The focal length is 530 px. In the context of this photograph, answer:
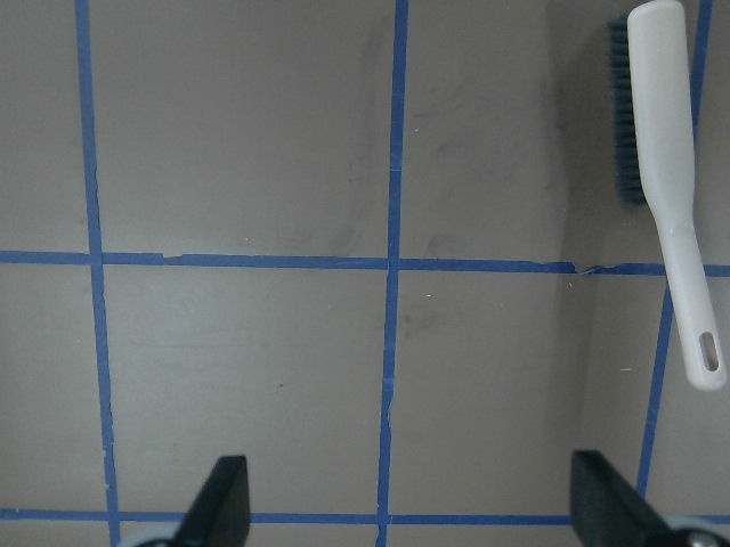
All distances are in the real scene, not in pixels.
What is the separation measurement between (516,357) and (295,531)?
25.9 centimetres

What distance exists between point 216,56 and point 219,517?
0.373 metres

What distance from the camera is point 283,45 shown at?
1.331 feet

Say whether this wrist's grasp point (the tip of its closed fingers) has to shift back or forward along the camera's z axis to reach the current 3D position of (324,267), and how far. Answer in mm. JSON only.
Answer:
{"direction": "forward", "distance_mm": 282}

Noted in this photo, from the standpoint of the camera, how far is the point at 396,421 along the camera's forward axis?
0.470 metres

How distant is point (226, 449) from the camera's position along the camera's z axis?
0.471m

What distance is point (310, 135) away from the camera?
42.0 cm

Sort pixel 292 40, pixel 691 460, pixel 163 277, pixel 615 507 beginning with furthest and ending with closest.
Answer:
pixel 691 460 > pixel 163 277 > pixel 292 40 > pixel 615 507

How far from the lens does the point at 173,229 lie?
431mm

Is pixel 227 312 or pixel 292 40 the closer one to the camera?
pixel 292 40

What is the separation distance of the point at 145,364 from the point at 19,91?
238 millimetres

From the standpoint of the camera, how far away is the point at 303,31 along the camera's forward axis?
404mm

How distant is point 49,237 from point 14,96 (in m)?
0.112

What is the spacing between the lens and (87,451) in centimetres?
46.9

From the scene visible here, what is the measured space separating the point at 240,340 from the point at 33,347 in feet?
0.578

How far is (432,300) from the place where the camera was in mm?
449

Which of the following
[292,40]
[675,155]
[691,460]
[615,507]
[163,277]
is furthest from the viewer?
[691,460]

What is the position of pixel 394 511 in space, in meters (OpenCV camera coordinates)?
(0.021, 0.223, 0.487)

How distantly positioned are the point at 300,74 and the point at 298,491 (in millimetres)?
362

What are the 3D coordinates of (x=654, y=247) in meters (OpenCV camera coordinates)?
(0.239, -0.019, 0.445)

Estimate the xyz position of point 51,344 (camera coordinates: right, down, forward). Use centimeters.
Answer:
(-27.3, 6.4, 44.8)

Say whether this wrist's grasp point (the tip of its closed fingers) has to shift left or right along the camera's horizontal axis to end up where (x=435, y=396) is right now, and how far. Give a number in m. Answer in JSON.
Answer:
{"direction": "right", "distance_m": 0.045}

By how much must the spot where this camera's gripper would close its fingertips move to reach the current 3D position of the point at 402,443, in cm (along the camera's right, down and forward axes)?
(1.6, 9.7, 31.5)

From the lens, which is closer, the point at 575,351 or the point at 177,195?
the point at 177,195

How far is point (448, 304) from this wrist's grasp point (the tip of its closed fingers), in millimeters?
298

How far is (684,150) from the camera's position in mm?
376

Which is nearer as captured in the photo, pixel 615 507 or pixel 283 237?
pixel 615 507
